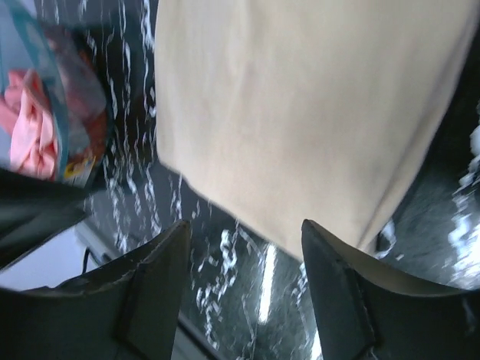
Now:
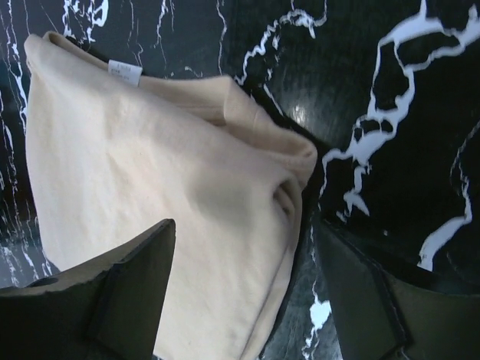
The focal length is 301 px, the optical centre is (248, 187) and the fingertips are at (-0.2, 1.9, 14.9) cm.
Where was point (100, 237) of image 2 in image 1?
[223, 103]
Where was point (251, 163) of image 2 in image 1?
out of view
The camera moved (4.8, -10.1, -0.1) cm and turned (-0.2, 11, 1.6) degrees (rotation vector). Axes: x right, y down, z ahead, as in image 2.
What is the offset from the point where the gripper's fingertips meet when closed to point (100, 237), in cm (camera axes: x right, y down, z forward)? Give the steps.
Same point in image 1: (223, 103)
Lens distortion: small
Without the rotation = (223, 103) rotated by (0.2, -11, -1.6) degrees = (161, 100)
Parallax in y = 100 - 237 = -137 px
Pixels from centre = 100 - 187 = -87 px
Depth = (focal length × move down - pixels from centre × move ahead) / parallax = (301 × (-10.1) - (-87) × (-0.1)) / (-137) = (-3040.1 - 8.7) / (-137) = -3048.8 / (-137) = 22.3 cm
Right of the camera = (x - centre x) × depth / focal length = (100 - 248) × 22.3 / 301 = -11.0 cm
Down from the camera = (y - centre y) × depth / focal length = (237 - 187) × 22.3 / 301 = 3.7 cm
Offset = (right, down, depth) - fingertips = (-11.0, 3.7, 22.3) - (-0.2, 1.9, 14.9) = (-10.8, 1.8, 7.4) cm
Between the fingers? no
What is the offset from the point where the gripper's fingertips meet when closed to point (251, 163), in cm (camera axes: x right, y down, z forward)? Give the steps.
Same point in image 1: out of view, so can't triangulate
Estimated depth ≈ 13.3 cm
Right of the camera = (x - centre x) × depth / focal length = (251 - 248) × 13.3 / 301 = 0.1 cm
Down from the camera = (y - centre y) × depth / focal length = (163 - 187) × 13.3 / 301 = -1.1 cm
Offset = (right, down, depth) - fingertips = (0.1, -1.1, 13.3) - (-0.2, 1.9, 14.9) = (0.3, -3.0, -1.6) cm
Between the fingers? no
